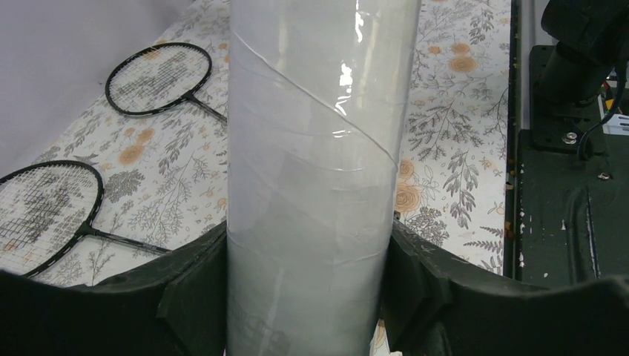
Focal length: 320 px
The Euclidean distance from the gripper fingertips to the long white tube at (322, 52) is 3.4 in.
